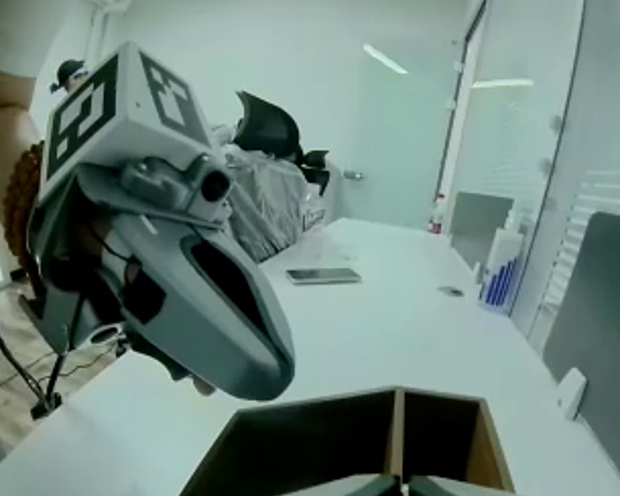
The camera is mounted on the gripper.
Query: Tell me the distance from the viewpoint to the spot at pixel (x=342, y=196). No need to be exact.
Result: 106 in
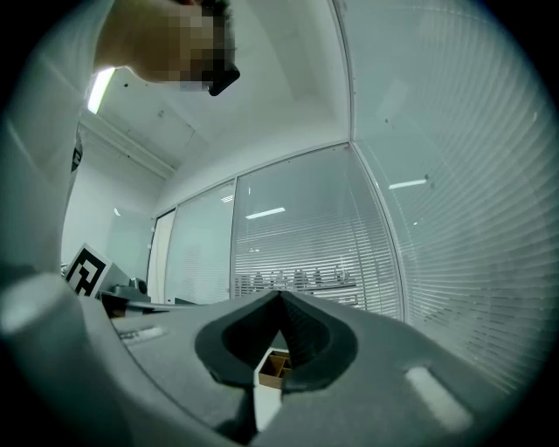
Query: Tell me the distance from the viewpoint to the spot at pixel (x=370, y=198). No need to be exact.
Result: 32 in
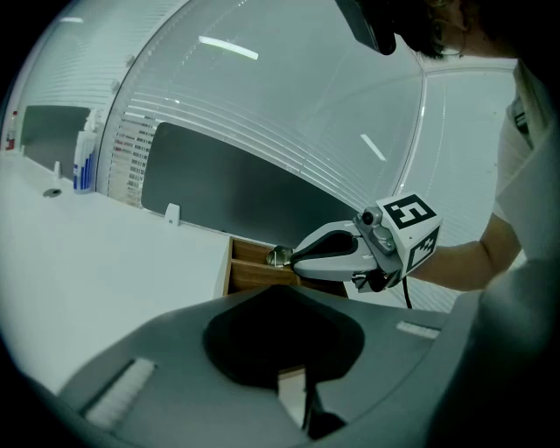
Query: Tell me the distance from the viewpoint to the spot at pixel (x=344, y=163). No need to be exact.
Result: 21 in
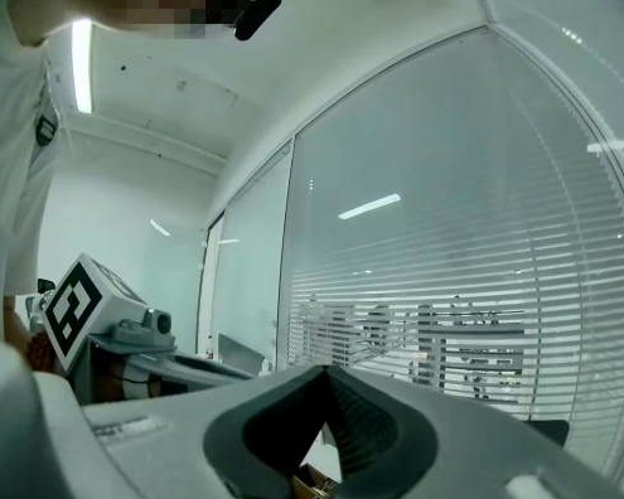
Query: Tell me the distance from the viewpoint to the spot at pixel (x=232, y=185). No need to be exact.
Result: 75 in
